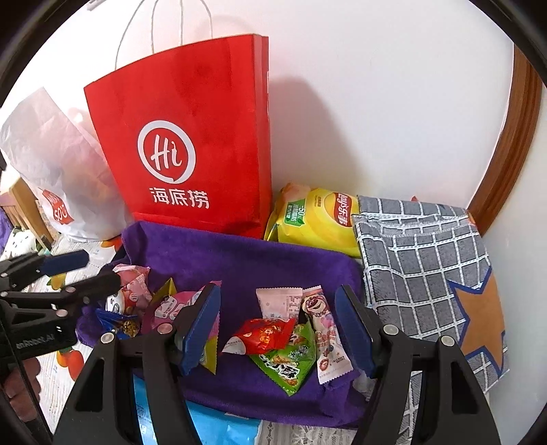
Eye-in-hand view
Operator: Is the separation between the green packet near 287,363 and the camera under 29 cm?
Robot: yes
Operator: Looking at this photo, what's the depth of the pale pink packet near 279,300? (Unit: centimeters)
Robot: 23.0
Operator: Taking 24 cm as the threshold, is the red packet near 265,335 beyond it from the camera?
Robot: no
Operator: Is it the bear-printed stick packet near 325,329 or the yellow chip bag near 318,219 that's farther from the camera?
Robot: yellow chip bag
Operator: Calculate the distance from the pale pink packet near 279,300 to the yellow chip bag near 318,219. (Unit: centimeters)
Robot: 12.6
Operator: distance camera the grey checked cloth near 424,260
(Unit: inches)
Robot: 10.1
